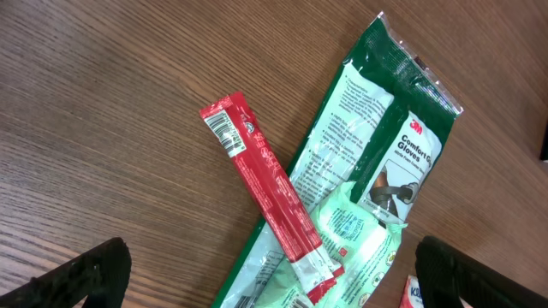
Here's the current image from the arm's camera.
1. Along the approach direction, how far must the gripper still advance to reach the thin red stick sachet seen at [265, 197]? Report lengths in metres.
Approx. 0.09 m
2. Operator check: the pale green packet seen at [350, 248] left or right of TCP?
Right
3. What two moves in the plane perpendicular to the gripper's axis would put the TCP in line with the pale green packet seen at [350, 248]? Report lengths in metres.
0.06 m to the right, then 0.08 m down
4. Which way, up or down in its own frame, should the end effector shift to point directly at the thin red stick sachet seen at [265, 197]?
Down
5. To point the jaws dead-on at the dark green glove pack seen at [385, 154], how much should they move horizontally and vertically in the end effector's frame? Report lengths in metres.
0.09 m to the right, then 0.03 m down
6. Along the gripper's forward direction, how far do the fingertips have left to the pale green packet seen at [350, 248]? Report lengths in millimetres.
Approx. 82 mm
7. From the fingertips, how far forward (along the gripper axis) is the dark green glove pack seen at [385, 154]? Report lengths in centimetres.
Approx. 14 cm
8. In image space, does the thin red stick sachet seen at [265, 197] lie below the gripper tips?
No
